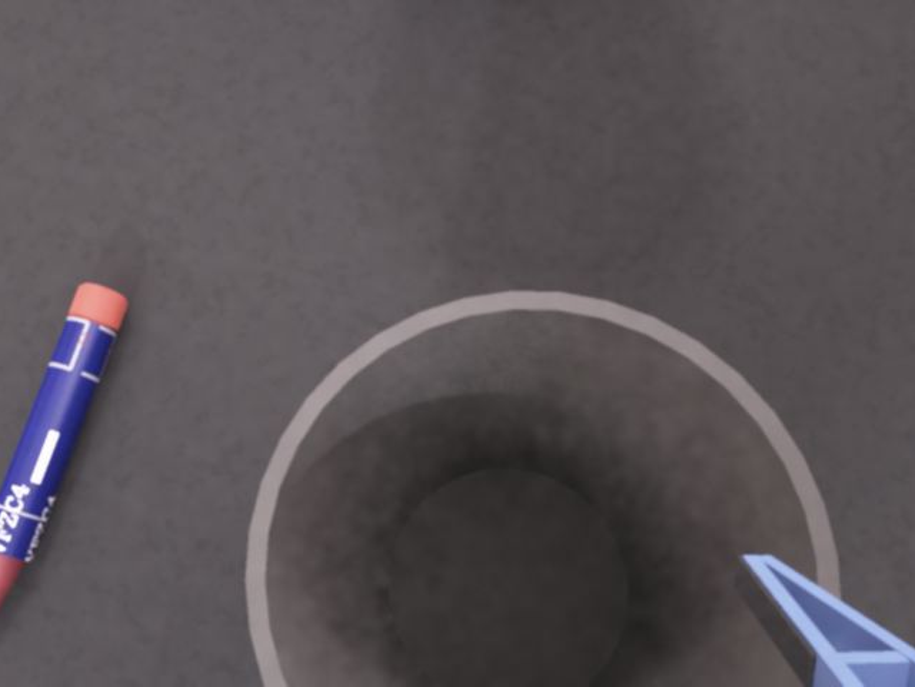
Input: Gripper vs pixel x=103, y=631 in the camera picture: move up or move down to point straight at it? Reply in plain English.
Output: Down, in the camera frame.
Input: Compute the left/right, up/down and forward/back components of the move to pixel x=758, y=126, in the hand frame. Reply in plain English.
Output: 105 millimetres to the right, 45 millimetres up and 145 millimetres forward from the fingertips.
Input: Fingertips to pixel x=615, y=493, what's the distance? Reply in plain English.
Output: About 101 millimetres straight-line.
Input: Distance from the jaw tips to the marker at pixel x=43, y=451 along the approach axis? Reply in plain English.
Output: Estimated 107 millimetres.
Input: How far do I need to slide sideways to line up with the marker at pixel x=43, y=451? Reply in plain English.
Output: Best guess: 74 millimetres to the left.
